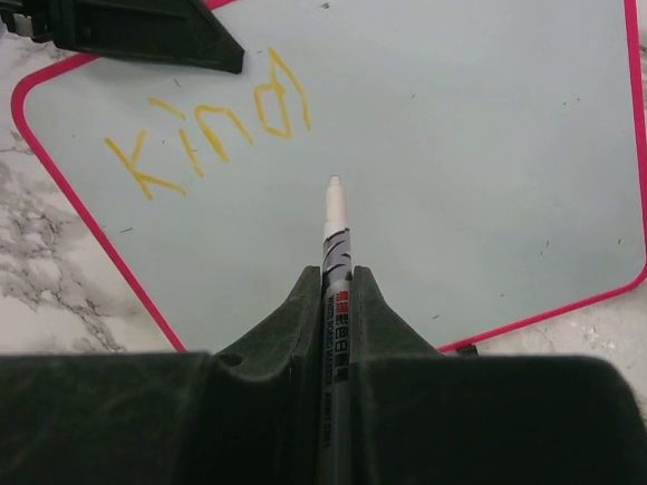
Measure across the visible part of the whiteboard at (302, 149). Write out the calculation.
Actual span ≈ 37.4 cm
Endpoints: (36, 152), (645, 146)
Span in the image = √((645 − 36)² + (152 − 146)²) = 609 px
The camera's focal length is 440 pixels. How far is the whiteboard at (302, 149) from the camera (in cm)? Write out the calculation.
Distance from the camera = focal length × actual span ÷ span in the image = 440 × 37.4 ÷ 609 = 27.0 cm
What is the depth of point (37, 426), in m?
0.032
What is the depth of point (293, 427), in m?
0.076
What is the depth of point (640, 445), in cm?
3.1
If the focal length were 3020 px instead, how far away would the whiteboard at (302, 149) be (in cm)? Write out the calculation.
Distance from the camera = focal length × actual span ÷ span in the image = 3020 × 37.4 ÷ 609 = 185.5 cm
